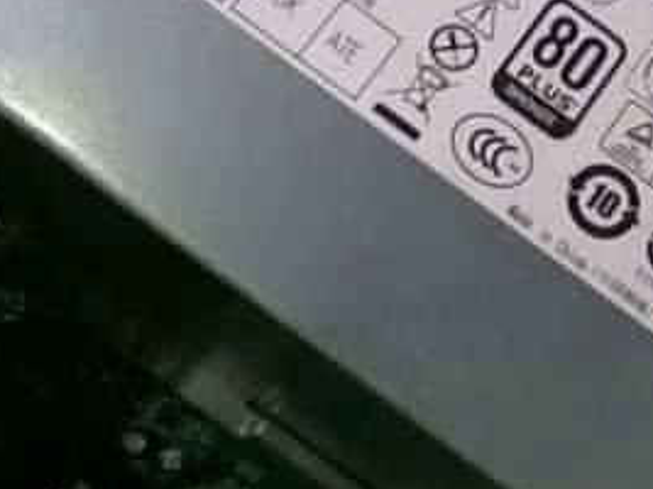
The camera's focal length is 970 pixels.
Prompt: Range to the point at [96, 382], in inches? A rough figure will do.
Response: It's 9in away.

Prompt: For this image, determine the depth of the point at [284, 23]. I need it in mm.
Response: It's about 89mm away.

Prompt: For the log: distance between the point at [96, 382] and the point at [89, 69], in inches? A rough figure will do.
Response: It comes to 6in.

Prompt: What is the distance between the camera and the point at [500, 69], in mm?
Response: It's 89mm away.

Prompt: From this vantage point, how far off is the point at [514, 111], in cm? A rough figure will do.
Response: The point at [514, 111] sits about 9cm away.

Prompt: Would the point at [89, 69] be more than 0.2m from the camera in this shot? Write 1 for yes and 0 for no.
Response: 0

